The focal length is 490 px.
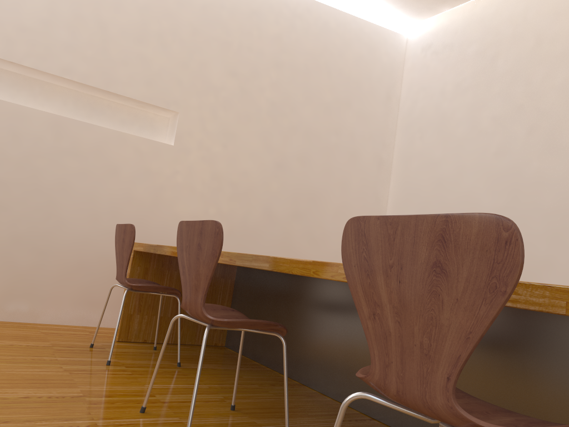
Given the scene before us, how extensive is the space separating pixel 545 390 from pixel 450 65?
11.9 feet

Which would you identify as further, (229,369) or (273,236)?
(273,236)

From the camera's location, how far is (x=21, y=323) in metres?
3.13

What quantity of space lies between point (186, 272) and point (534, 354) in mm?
1162

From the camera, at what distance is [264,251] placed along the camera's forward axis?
13.6 feet

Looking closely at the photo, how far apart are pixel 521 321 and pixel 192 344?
85.9 inches

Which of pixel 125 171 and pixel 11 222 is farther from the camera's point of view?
pixel 125 171

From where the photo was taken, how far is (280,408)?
2052mm

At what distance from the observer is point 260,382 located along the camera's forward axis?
8.09 ft

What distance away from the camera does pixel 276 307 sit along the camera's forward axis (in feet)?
9.52

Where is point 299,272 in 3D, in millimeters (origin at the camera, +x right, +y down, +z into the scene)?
(46, 176, 1482)

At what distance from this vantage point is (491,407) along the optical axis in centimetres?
94

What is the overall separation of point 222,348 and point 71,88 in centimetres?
214

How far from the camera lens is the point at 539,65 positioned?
376 cm

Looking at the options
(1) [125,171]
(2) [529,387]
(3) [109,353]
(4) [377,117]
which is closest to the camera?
(2) [529,387]

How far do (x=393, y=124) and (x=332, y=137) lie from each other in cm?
80

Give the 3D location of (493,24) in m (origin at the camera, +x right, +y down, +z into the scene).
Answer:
(1.78, -1.61, 4.19)

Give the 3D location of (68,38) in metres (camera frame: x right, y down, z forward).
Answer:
(-1.47, -1.19, 3.36)

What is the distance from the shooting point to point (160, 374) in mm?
2342

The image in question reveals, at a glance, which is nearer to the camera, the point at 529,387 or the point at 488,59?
the point at 529,387

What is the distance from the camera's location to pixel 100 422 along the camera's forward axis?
159cm

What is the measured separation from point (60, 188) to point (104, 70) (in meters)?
0.89

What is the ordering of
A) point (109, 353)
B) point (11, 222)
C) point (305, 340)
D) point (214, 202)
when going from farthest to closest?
point (214, 202), point (11, 222), point (305, 340), point (109, 353)
